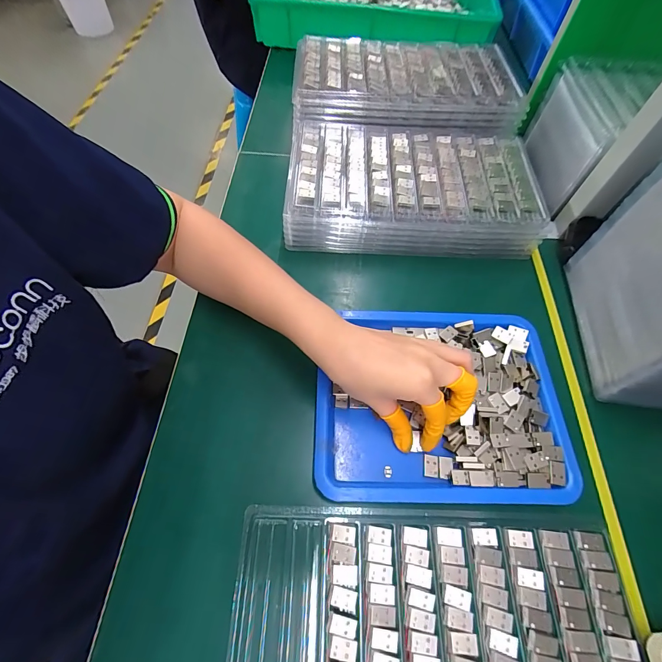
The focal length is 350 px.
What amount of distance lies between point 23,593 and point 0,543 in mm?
53

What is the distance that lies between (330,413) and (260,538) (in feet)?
0.372

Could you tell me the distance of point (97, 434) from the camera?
0.898 ft

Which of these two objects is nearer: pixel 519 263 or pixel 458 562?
pixel 458 562

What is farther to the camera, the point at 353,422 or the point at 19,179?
the point at 353,422

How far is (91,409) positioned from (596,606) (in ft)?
1.319

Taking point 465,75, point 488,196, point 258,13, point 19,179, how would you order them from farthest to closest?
point 258,13, point 465,75, point 488,196, point 19,179

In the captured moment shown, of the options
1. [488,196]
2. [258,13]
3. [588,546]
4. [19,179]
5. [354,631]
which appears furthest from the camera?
[258,13]

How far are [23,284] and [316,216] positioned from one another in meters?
0.264

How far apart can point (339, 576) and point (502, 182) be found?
0.435 m

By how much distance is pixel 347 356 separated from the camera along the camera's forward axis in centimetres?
26.3

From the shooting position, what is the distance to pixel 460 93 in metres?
0.444

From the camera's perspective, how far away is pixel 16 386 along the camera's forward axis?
196mm

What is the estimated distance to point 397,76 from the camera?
0.469 metres

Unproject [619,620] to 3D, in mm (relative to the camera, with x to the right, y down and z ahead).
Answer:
(209, 210, 252)

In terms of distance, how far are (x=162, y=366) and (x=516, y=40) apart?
0.870 metres

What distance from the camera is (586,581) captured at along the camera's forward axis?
10.38 inches

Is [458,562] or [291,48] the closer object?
[458,562]

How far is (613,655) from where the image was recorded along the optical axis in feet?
0.801

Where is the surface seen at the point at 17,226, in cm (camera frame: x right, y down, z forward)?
(-16.7, -5.5, 18.5)

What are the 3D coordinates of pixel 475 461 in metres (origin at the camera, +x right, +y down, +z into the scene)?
(0.121, 0.110, 0.292)

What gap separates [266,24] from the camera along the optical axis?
0.638 metres

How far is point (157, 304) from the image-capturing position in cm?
127.2
